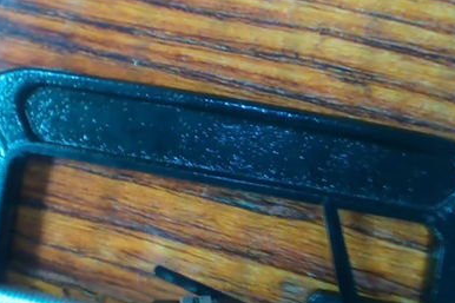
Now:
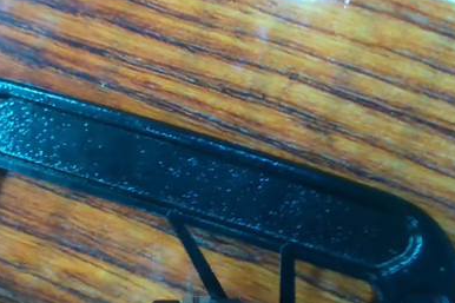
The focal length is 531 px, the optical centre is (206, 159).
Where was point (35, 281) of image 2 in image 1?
[95, 263]
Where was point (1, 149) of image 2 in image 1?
[45, 137]
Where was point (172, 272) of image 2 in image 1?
[228, 240]
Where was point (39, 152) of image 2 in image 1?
[83, 137]
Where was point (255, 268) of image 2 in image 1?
[309, 226]
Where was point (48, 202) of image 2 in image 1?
[97, 185]
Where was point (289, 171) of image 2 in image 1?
[333, 126]
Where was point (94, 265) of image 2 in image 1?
[151, 242]
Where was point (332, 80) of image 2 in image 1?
[364, 31]
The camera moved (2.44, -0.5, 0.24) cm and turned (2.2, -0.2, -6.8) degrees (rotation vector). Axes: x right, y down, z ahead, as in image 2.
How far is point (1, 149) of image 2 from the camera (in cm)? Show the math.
Match in image 1: (45, 137)
Lens distortion: small
Corrected for the turn = (45, 137) rotated by (-2.2, 0.2, 6.8) degrees = (50, 139)
Disparity in x = 50 - 1 = 49 px
Pixels from centre = 50 - 206 = -156 px
Depth = (focal length × move right - pixels from centre × move ahead) / disparity = (531 × 2.44 - (-156) × 0.24) / 49 = (1295.64 - (-37.44)) / 49 = 1333.08 / 49 = 27.2 cm
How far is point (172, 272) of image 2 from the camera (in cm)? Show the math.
Match in image 1: (228, 240)
Lens distortion: small
Corrected for the turn = (228, 240) rotated by (-2.2, 0.2, 6.8) degrees = (219, 263)
Disparity in x = 219 - 172 = 47 px
Pixels from centre = 219 - 206 = 13 px
Depth = (focal length × move right - pixels from centre × move ahead) / disparity = (531 × 2.44 - 13 × 0.24) / 47 = (1295.64 - 3.12) / 47 = 1292.52 / 47 = 27.5 cm
